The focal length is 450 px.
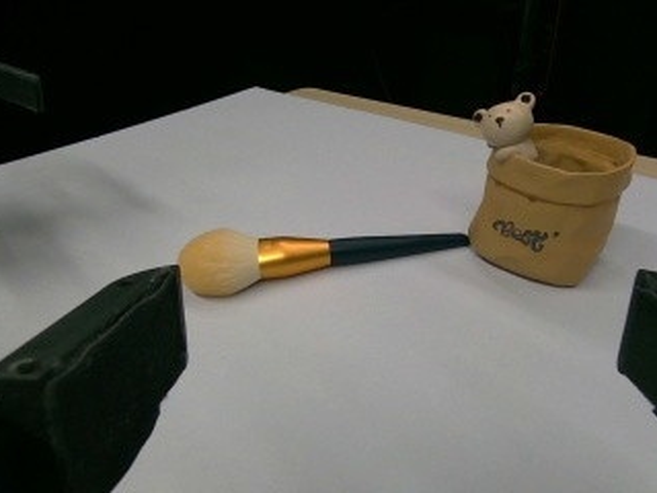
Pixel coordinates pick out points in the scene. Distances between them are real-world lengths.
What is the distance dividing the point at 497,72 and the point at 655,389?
1547 millimetres

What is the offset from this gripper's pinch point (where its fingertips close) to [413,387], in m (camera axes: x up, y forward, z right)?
(-0.063, 0.106, 0.026)

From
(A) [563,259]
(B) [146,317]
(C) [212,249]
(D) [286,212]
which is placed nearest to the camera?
(B) [146,317]

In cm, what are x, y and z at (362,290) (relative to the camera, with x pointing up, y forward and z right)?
(-2.8, 28.2, 2.2)

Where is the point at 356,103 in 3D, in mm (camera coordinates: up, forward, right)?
(211, 657, 42)

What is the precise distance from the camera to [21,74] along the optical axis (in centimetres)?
31.7

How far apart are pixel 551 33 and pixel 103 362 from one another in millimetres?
1843

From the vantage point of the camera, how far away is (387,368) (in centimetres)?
22.9

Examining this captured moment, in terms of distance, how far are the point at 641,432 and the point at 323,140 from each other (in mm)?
396

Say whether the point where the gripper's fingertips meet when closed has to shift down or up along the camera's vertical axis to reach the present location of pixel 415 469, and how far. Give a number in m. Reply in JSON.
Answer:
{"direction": "down", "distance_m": 0.087}

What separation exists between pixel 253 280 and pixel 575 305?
194mm

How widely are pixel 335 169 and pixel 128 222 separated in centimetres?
18.9

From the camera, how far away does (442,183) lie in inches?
15.13

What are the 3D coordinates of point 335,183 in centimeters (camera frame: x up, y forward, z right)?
(5.7, 40.7, 0.7)

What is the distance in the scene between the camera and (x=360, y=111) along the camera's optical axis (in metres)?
0.559

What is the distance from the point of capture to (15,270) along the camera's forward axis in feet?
1.133

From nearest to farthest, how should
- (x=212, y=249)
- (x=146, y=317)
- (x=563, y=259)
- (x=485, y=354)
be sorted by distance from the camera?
(x=146, y=317) → (x=485, y=354) → (x=563, y=259) → (x=212, y=249)

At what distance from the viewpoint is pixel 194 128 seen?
0.573m

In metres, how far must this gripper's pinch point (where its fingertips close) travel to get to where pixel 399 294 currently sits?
0.166

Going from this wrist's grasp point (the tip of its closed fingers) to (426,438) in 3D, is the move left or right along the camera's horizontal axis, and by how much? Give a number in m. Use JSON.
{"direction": "right", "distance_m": 0.027}

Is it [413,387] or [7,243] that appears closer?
[413,387]

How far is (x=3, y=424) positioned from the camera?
0.171 feet

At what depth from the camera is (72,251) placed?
359mm

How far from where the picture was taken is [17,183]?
47.6cm

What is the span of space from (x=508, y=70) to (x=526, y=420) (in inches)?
62.72

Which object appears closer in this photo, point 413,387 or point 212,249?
point 413,387

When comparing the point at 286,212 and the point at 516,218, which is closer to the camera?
the point at 516,218
